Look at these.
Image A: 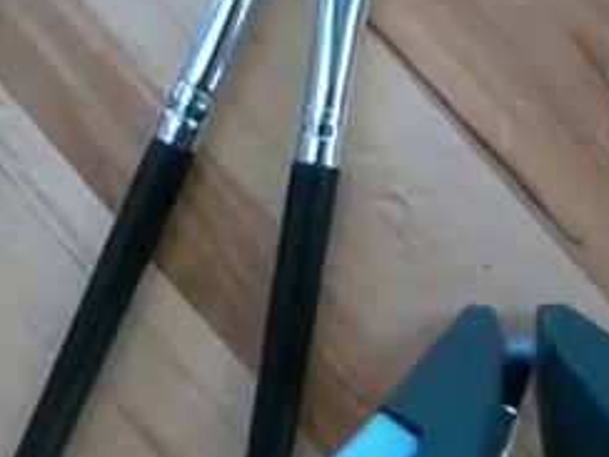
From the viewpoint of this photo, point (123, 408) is 0.121 meters away.
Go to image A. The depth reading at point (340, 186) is 0.112 meters.
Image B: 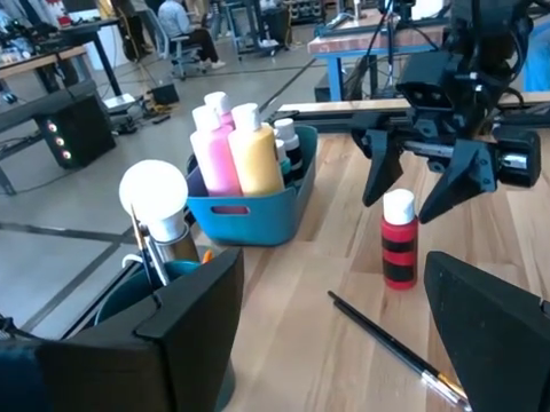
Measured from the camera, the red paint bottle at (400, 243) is 0.325 meters away.
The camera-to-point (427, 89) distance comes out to 0.312 meters.
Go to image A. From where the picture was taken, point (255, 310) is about 0.116 meters away.
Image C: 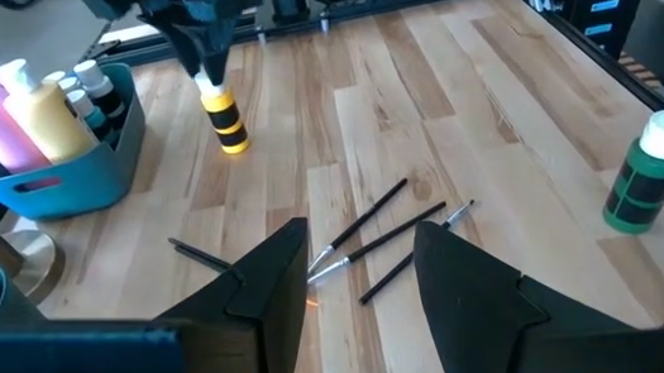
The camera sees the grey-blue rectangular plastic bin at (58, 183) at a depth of 0.406 meters.
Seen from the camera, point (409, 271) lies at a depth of 0.335 meters.
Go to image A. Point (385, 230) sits 0.111 meters from the camera.
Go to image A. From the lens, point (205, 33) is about 0.113 meters away.
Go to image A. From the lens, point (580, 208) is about 0.106 meters away.
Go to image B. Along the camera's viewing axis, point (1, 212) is 2.875 meters out.
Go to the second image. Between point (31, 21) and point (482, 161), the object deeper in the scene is point (31, 21).
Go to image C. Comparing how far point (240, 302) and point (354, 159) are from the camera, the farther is point (354, 159).
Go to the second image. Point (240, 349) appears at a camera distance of 0.335 meters.
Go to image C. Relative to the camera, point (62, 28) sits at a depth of 3.505 meters.
